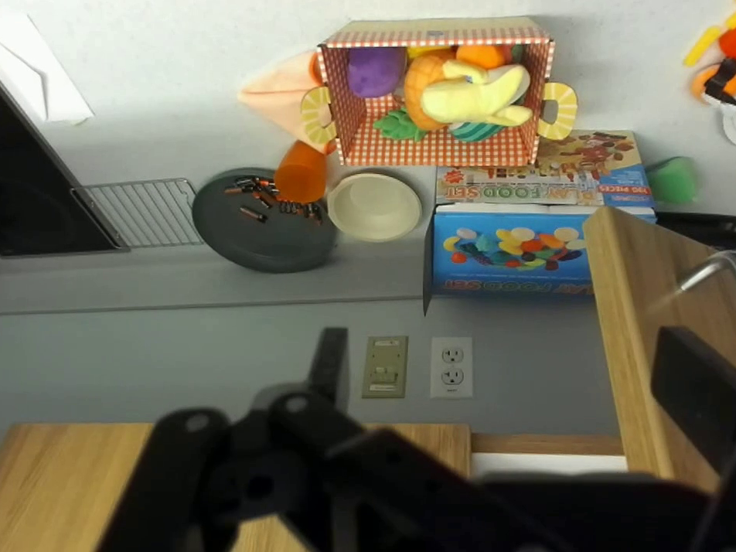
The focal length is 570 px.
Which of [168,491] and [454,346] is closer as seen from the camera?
[168,491]

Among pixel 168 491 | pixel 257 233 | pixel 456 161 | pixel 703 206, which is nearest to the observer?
pixel 168 491

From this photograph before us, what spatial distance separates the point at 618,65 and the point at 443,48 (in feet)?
0.77

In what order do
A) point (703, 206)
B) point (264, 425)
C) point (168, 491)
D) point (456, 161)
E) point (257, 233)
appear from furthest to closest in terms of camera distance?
point (257, 233), point (703, 206), point (456, 161), point (264, 425), point (168, 491)

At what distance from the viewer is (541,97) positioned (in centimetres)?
68.6

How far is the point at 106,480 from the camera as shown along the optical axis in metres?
0.51

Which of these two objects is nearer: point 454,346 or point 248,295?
point 454,346

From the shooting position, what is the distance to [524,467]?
482 mm

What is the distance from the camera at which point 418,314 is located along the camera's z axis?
3.291 feet

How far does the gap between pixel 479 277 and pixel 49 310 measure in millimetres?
903

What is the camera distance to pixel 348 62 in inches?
28.13

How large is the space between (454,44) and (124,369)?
0.82 m

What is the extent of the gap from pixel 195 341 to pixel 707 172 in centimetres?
91.7

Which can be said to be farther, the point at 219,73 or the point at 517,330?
the point at 517,330

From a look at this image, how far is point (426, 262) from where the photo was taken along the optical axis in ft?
2.58

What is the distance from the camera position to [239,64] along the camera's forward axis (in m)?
0.80

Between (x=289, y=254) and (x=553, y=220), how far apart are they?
527 mm

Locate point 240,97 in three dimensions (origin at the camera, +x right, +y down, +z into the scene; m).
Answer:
(-0.185, -0.259, 0.830)

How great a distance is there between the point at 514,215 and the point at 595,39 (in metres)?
0.24

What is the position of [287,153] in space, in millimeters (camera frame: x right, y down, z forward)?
(-125, -191, 890)

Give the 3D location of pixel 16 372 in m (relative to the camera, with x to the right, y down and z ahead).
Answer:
(-0.676, 0.186, 1.119)

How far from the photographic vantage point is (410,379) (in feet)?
3.05

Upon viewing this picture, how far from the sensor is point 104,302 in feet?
3.86
